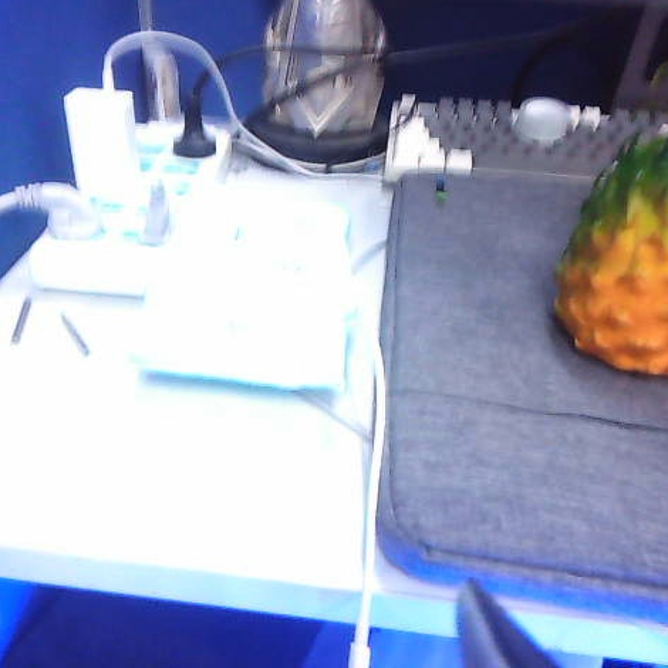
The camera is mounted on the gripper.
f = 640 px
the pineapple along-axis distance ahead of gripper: 0.235 m
